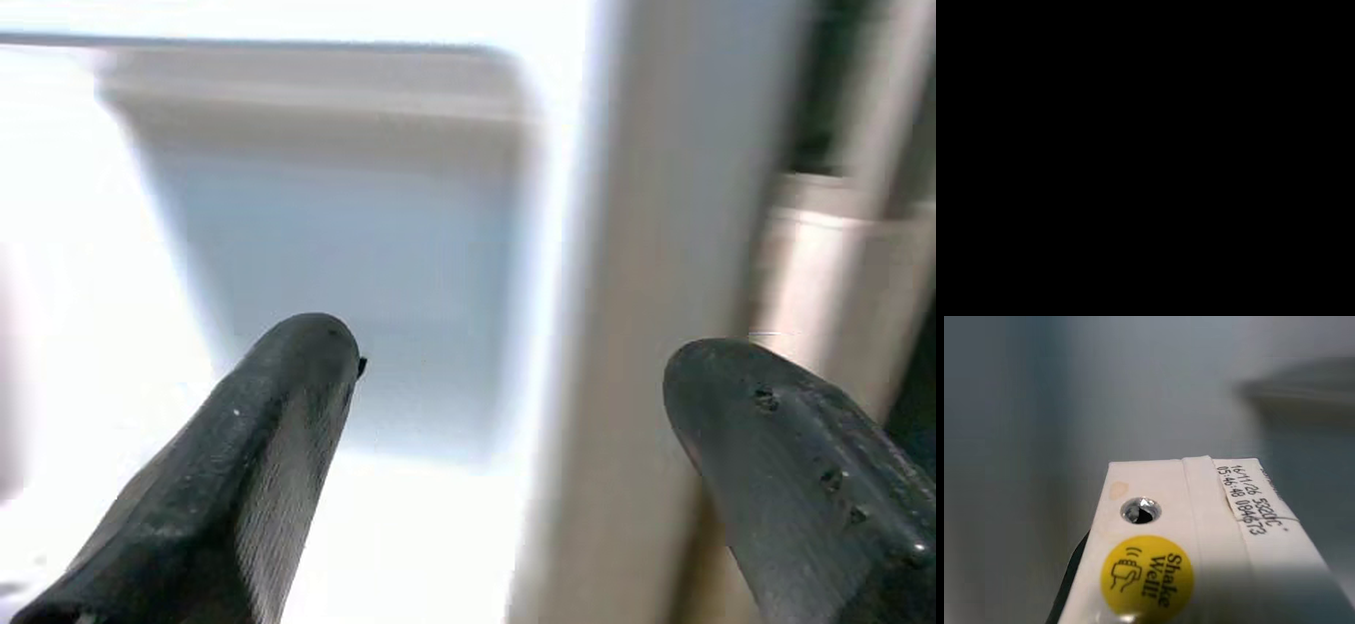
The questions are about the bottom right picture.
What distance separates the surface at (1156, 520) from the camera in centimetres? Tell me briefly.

Roughly 7 cm.

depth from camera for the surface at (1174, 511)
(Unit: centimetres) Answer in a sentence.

The camera is 7 cm from the surface at (1174, 511).

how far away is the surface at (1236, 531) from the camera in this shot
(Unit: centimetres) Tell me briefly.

Somewhere near 6 cm.

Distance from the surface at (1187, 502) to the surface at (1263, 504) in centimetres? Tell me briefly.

2 cm or so.

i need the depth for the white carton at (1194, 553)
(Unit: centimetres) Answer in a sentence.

The white carton at (1194, 553) sits about 6 cm away.

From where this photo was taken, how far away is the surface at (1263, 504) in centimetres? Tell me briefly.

Roughly 7 cm.

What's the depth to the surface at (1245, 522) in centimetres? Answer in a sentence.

It's roughly 6 cm from the lens.

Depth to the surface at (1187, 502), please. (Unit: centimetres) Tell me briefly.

Roughly 7 cm from the viewpoint.

